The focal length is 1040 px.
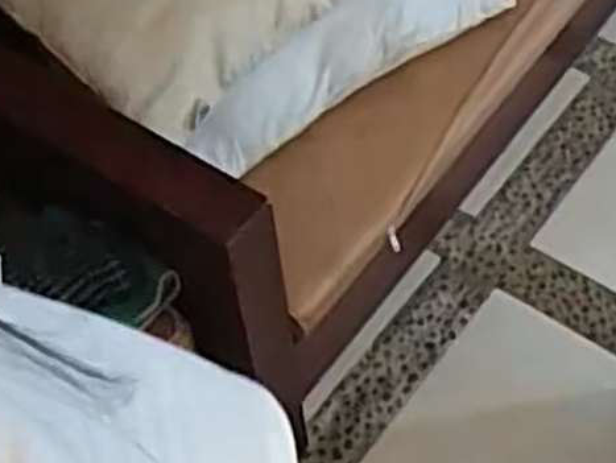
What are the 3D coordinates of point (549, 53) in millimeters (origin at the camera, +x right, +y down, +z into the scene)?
(383, -283, 1622)

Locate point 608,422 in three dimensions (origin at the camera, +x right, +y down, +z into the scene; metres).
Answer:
(0.436, 0.277, 1.493)

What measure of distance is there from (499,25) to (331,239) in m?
0.45

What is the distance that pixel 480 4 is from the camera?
1.49 metres

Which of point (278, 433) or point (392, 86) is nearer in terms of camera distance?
point (278, 433)

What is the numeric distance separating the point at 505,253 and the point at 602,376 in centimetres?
28.9

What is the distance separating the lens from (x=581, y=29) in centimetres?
165.9

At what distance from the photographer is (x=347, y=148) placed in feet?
4.72

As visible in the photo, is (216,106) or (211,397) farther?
(216,106)

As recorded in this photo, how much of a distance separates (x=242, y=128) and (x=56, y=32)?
263mm

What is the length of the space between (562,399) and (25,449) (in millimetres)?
1389

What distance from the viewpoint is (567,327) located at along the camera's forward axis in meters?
1.63

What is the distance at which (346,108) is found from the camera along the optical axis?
1.46 m

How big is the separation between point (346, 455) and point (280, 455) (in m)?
1.27

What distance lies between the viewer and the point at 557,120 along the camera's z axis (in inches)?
75.53

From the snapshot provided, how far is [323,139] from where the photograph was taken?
144.5 centimetres

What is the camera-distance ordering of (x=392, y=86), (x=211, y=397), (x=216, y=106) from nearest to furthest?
(x=211, y=397) < (x=216, y=106) < (x=392, y=86)

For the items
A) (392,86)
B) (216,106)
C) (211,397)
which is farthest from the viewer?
(392,86)

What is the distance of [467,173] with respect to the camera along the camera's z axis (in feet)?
4.95

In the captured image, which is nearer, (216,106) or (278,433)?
(278,433)

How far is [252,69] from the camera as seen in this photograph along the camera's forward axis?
4.200 feet

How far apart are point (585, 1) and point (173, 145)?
0.82m

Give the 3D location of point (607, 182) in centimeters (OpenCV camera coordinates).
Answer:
(54.6, -8.9, 186.5)
